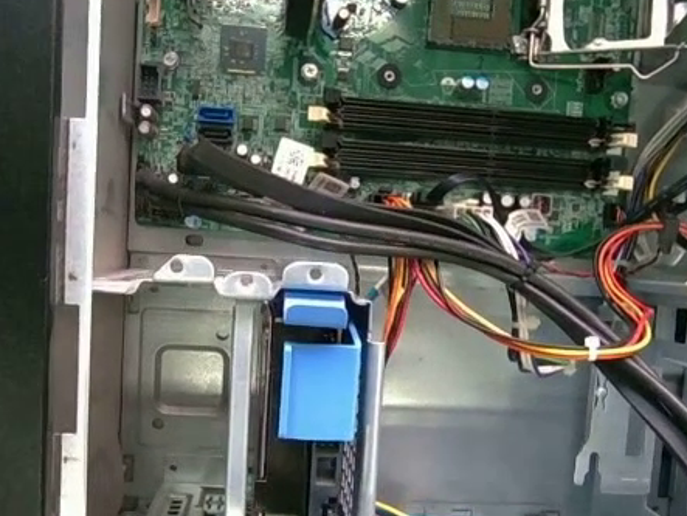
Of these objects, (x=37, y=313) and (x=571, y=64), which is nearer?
(x=37, y=313)

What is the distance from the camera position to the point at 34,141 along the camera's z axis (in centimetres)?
13.7

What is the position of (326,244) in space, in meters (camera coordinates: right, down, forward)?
(-0.007, -0.005, 0.231)

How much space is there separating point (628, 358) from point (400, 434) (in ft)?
0.433

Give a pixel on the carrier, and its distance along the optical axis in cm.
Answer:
(320,375), 16.3 cm

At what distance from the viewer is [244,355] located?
0.536 ft

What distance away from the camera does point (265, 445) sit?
0.166m

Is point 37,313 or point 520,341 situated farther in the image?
point 520,341

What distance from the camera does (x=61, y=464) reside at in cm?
14.4

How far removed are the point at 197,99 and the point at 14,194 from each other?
0.169m

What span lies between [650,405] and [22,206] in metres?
0.223

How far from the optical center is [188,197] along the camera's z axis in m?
0.244

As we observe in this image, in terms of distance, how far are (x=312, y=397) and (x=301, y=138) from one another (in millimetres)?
168

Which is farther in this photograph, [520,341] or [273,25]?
[273,25]

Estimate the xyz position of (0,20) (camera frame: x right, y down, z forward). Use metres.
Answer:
(-0.076, -0.053, 0.136)

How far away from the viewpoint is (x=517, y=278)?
253 millimetres

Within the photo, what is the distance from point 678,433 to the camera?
225mm

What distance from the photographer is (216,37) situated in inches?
11.63
